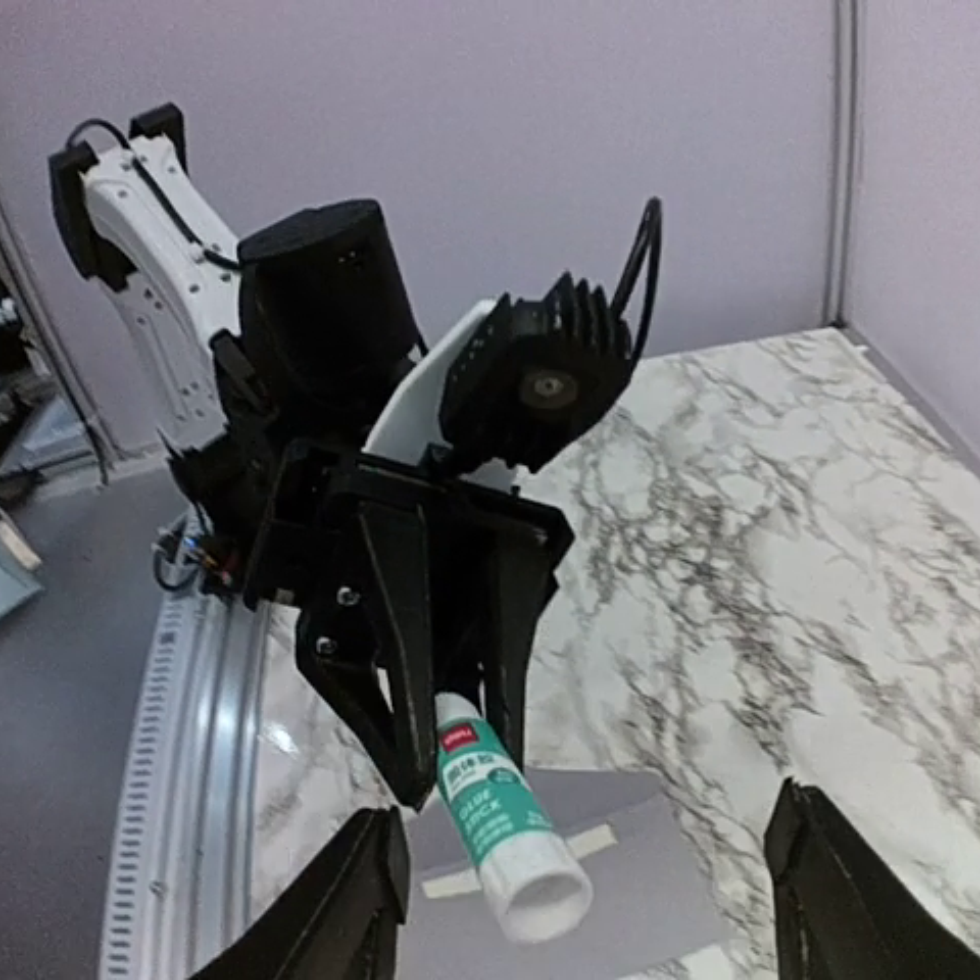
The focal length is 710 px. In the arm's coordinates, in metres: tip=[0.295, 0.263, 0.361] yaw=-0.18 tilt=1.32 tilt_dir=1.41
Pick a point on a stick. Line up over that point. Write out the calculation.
Stick: pixel (497, 817)
Where the gripper would land: (584, 907)
Offset right in the picture ≈ -0.018 m
Offset up in the picture ≈ 0.019 m
Picture right, in the arm's axes = (cos(yaw), sin(yaw)) = (cos(-0.18), sin(-0.18)) = (0.984, -0.179)
Picture up, in the arm's axes = (-sin(yaw), cos(yaw)) = (0.179, 0.984)
Move = offset right × picture right + offset up × picture up = -0.018 × (0.984, -0.179) + 0.019 × (0.179, 0.984) = (-0.014, 0.022) m
Goal = tip + move = (0.295, 0.263) + (-0.014, 0.022) = (0.281, 0.285) m
Distance to move = √((-0.014)² + 0.022²) = 0.026 m
Lined up before the move (within 0.02 m)? 0.026 ≥ 0.02, so no
